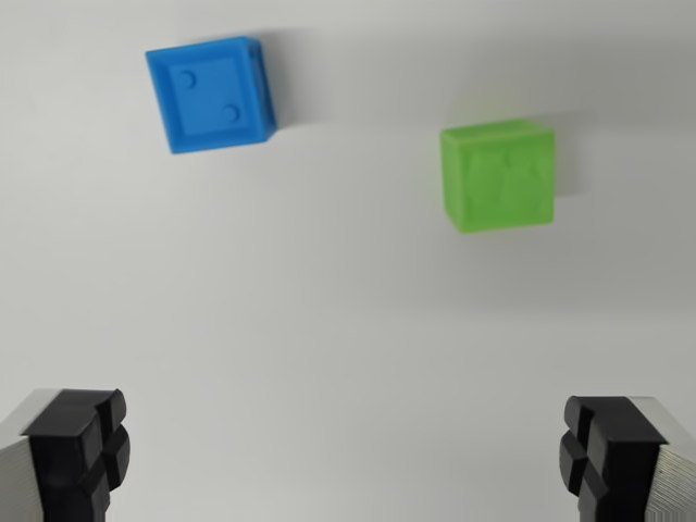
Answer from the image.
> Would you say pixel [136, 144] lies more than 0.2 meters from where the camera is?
Yes
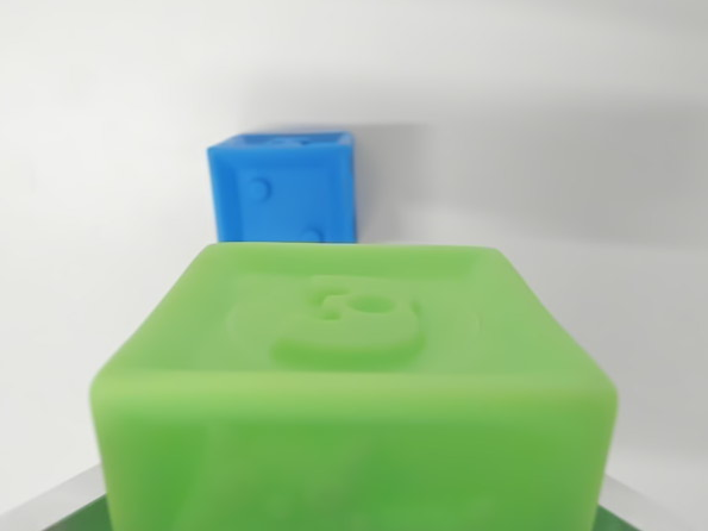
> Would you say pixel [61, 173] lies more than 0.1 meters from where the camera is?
Yes
